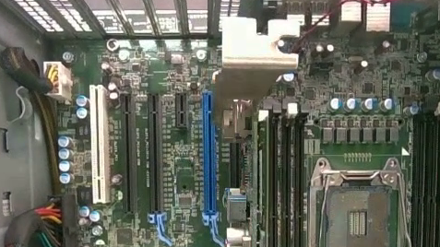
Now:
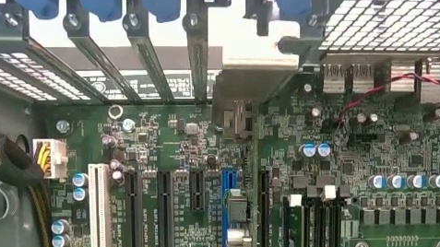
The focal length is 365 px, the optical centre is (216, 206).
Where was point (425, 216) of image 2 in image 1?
[376, 134]
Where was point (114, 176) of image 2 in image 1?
[111, 97]
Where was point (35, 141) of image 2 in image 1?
[45, 63]
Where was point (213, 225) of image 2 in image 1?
[195, 142]
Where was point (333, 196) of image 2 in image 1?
[295, 112]
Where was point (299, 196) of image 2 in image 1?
[266, 112]
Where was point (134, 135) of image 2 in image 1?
[128, 64]
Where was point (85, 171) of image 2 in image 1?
[87, 95]
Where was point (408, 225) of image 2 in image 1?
[362, 143]
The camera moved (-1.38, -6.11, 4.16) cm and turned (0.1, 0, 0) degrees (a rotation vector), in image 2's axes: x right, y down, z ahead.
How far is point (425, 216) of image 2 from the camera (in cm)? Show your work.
In image 1: (376, 134)
Lens distortion: small
With the camera's turn undone = (376, 134) rotated by (-0.1, 0, 0) degrees = (376, 135)
Shift in y = 135 − 216 = -81 px
Pixels from centre = 135 − 206 = -71 px
Depth = (focal length × move down − pixels from centre × move ahead) / shift = (365 × (-6.11) − (-71) × 4.16) / (-81) = (-2230.15 − (-295.36)) / (-81) = -1934.79 / (-81) = 23.9 cm
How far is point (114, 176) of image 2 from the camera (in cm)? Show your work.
In image 1: (111, 97)
Lens distortion: small
With the camera's turn undone = (111, 97) rotated by (-0.1, 0, 0) degrees = (111, 98)
Shift in y = 98 − 176 = -78 px
Pixels from centre = 98 − 206 = -108 px
Depth = (focal length × move down − pixels from centre × move ahead) / shift = (365 × (-6.11) − (-108) × 4.16) / (-78) = (-2230.15 − (-449.28)) / (-78) = -1780.87 / (-78) = 22.8 cm
